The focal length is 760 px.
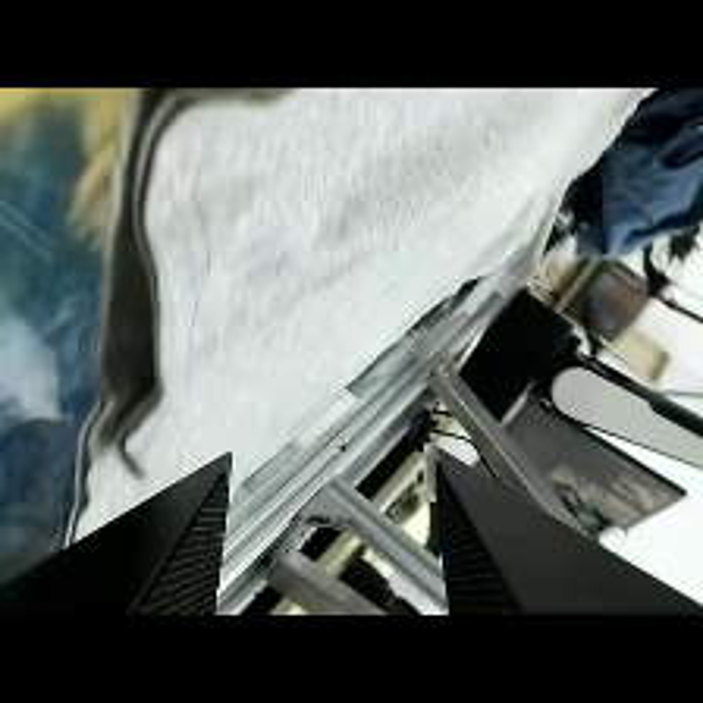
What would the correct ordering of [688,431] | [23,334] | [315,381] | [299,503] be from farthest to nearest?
[688,431] > [299,503] > [315,381] > [23,334]

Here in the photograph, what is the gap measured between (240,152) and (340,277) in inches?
5.18

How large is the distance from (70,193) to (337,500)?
1.406 ft

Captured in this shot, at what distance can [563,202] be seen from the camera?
0.858 m

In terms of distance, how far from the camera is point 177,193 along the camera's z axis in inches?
6.58

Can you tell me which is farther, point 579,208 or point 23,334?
point 579,208

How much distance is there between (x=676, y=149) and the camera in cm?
76.9

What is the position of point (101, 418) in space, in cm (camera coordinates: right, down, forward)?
(-6.4, 1.6, 21.3)

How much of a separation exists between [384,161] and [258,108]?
9.6 cm

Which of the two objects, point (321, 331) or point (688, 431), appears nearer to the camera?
point (321, 331)

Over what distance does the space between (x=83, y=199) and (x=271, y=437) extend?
265 mm

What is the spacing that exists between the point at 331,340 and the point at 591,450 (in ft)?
4.327

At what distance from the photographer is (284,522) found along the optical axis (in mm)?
522

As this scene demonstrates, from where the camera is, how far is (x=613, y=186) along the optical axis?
811mm

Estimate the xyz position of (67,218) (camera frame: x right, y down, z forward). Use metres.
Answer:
(-0.049, -0.028, 0.142)

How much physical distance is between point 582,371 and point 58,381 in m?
0.654

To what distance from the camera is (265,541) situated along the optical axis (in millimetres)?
512

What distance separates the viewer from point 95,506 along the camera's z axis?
25.6 centimetres

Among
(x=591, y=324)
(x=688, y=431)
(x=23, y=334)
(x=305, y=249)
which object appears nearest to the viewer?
(x=23, y=334)

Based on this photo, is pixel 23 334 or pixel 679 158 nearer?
pixel 23 334

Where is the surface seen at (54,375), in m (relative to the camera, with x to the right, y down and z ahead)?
(-0.064, 0.003, 0.177)

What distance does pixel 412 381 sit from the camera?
653 millimetres

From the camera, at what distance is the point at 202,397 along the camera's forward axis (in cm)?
26.7
